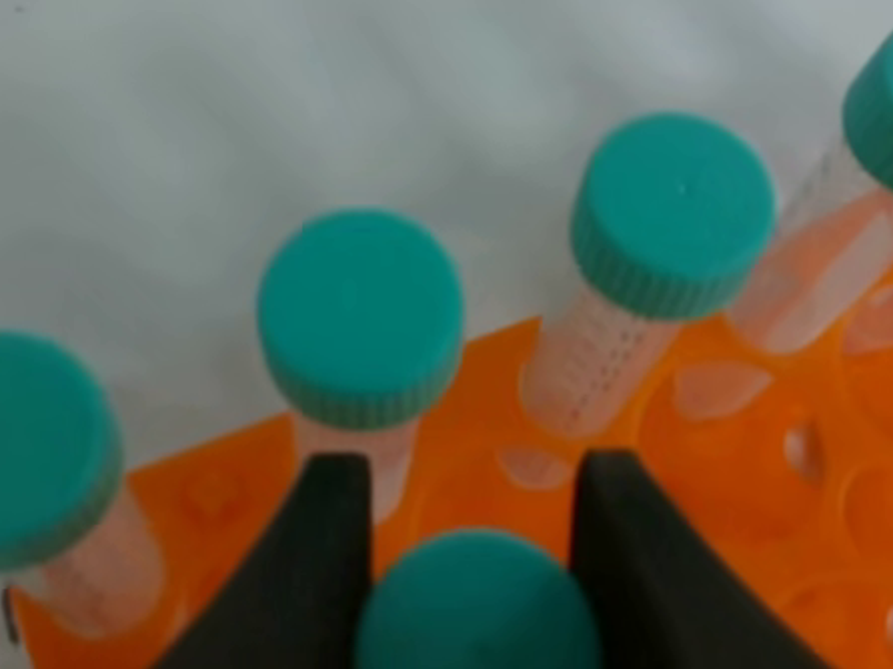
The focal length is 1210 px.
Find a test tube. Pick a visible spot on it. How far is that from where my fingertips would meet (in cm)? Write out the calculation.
Where the fingertips would meet: at (475, 540), depth ≈ 12.4 cm
Test tube: at (477, 627), depth ≈ 10.2 cm
Ahead = object depth − fingertip depth = 10.2 − 12.4 = -2.2 cm
Right of the fingertips ≈ 0.0 cm
Down from the fingertips ≈ 0.2 cm
Straight-line distance = √(ahead² + right² + down²) = √((-2.2)² + 0.0² + 0.2²) = 2.2 cm
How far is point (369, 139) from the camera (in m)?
0.282
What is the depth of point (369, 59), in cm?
29.2
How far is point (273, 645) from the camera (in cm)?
8.6
